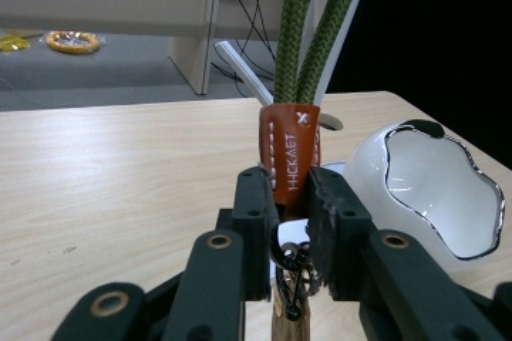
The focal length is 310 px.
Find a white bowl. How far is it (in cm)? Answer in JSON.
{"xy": [431, 192], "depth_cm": 31.4}
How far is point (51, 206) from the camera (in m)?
0.254
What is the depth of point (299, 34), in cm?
10.0
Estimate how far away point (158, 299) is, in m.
0.066
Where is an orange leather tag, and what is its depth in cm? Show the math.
Position in the image: (289, 157)
Edge pixels: (286, 207), (289, 102)
Apparent span = √((289 − 286)² + (207 − 102)²) = 105 px
Physical span ≈ 3.6 cm
Depth = focal length × physical span ÷ apparent span = 310 × 3.6 ÷ 105 = 10.6 cm
